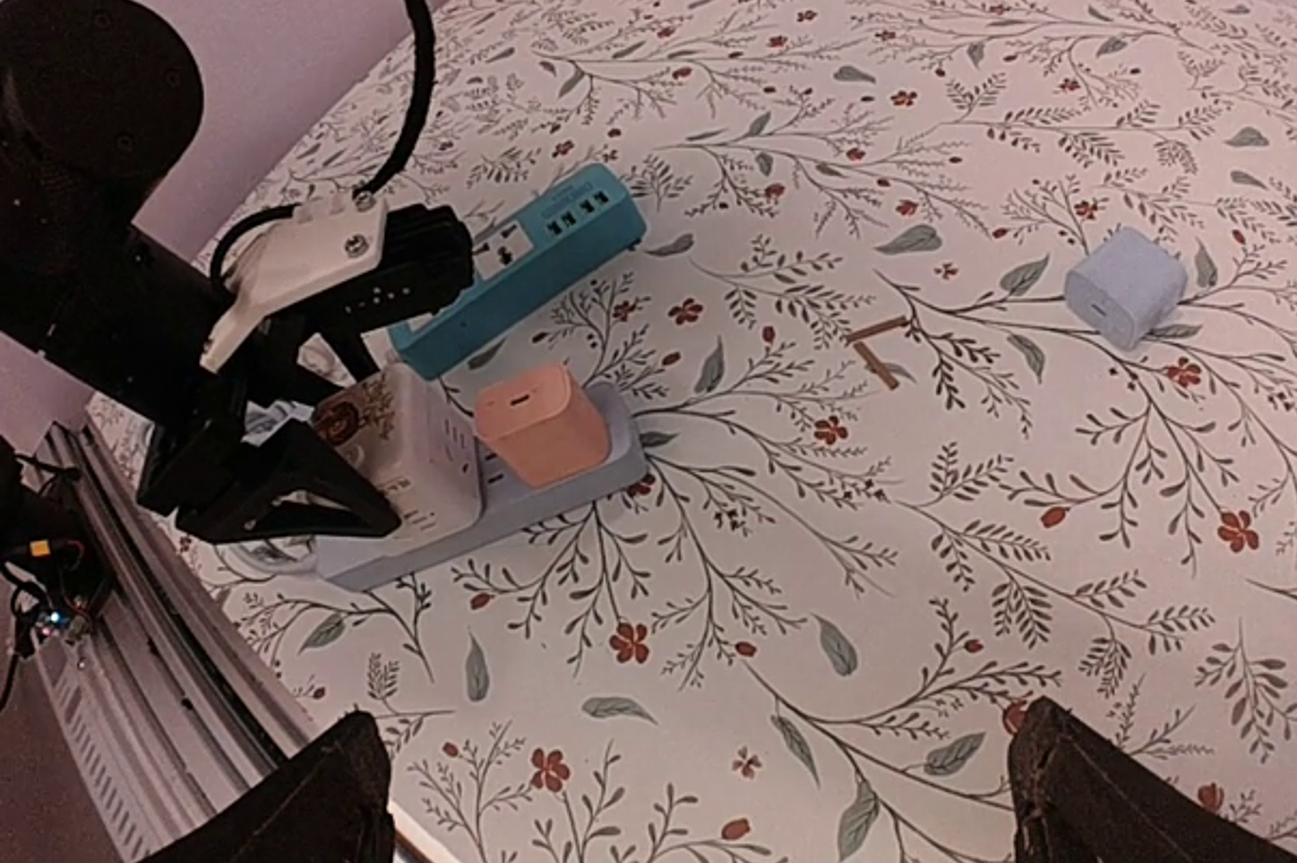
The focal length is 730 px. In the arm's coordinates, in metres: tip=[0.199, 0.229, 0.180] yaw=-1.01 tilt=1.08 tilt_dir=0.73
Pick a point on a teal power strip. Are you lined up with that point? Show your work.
Teal power strip: pixel (516, 269)
Where the gripper would land if it went straight down: (844, 799)
Offset right in the picture ≈ -0.141 m
Offset up in the picture ≈ 0.267 m
Picture right, in the arm's axes = (cos(yaw), sin(yaw)) = (cos(-1.01), sin(-1.01)) = (0.532, -0.847)
Picture up, in the arm's axes = (-sin(yaw), cos(yaw)) = (0.847, 0.532)
Move = offset right × picture right + offset up × picture up = -0.141 × (0.532, -0.847) + 0.267 × (0.847, 0.532) = (0.151, 0.261) m
Target = tip + move = (0.199, 0.229) + (0.151, 0.261) = (0.350, 0.490) m
Length of the move = √(0.151² + 0.261²) = 0.302 m
Lined up (within 0.02 m)? 0.302 ≥ 0.02, so no
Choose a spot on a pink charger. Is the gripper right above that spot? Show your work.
Pink charger: pixel (540, 423)
Where the gripper would land if it went straight down: (844, 799)
Offset right in the picture ≈ -0.092 m
Offset up in the picture ≈ 0.136 m
Picture right, in the arm's axes = (cos(yaw), sin(yaw)) = (cos(-1.01), sin(-1.01)) = (0.532, -0.847)
Picture up, in the arm's axes = (-sin(yaw), cos(yaw)) = (0.847, 0.532)
Move = offset right × picture right + offset up × picture up = -0.092 × (0.532, -0.847) + 0.136 × (0.847, 0.532) = (0.066, 0.150) m
Target = tip + move = (0.199, 0.229) + (0.066, 0.150) = (0.265, 0.379) m
Length of the move = √(0.066² + 0.150²) = 0.164 m
Lined up (within 0.02 m)? 0.164 ≥ 0.02, so no
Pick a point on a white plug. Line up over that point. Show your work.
White plug: pixel (404, 447)
Where the gripper would land if it went straight down: (844, 799)
Offset right in the picture ≈ -0.142 m
Offset up in the picture ≈ 0.124 m
Picture right, in the arm's axes = (cos(yaw), sin(yaw)) = (cos(-1.01), sin(-1.01)) = (0.532, -0.847)
Picture up, in the arm's axes = (-sin(yaw), cos(yaw)) = (0.847, 0.532)
Move = offset right × picture right + offset up × picture up = -0.142 × (0.532, -0.847) + 0.124 × (0.847, 0.532) = (0.029, 0.186) m
Target = tip + move = (0.199, 0.229) + (0.029, 0.186) = (0.228, 0.415) m
Length of the move = √(0.029² + 0.186²) = 0.188 m
Lined up before the move (within 0.02 m)? 0.188 ≥ 0.02, so no
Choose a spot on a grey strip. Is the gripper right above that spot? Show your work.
Grey strip: pixel (623, 447)
Where the gripper would land if it went straight down: (844, 799)
Offset right in the picture ≈ -0.074 m
Offset up in the picture ≈ 0.144 m
Picture right, in the arm's axes = (cos(yaw), sin(yaw)) = (cos(-1.01), sin(-1.01)) = (0.532, -0.847)
Picture up, in the arm's axes = (-sin(yaw), cos(yaw)) = (0.847, 0.532)
Move = offset right × picture right + offset up × picture up = -0.074 × (0.532, -0.847) + 0.144 × (0.847, 0.532) = (0.083, 0.139) m
Target = tip + move = (0.199, 0.229) + (0.083, 0.139) = (0.282, 0.368) m
Length of the move = √(0.083² + 0.139²) = 0.162 m
Lined up (within 0.02 m)? 0.162 ≥ 0.02, so no
